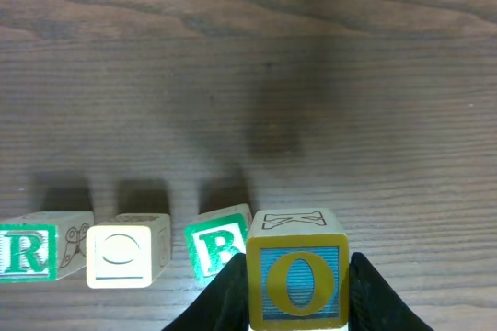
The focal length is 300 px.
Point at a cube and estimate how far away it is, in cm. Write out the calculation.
Location: (297, 239)
Endpoints: (248, 270), (348, 267)
Apparent size = √((348 − 248)² + (270 − 267)²) = 100 px
True size ≈ 2.7 cm
Depth = focal length × true size / apparent size = 300 × 2.7 / 100 = 8.1 cm
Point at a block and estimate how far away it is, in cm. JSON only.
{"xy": [128, 240], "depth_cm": 14.1}
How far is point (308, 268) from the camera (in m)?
0.080
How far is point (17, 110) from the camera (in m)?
0.163
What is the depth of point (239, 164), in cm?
17.3
